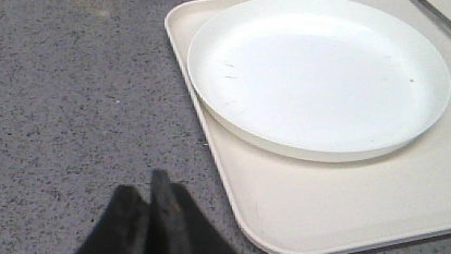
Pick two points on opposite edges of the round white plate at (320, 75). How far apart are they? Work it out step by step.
Actual span ≈ 18.2 cm
Edge pixels: (188, 67), (450, 90)
Span in pixels = √((450 − 188)² + (90 − 67)²) = 263 px
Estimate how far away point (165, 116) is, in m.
0.39
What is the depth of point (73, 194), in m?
0.34
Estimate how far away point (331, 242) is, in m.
0.30
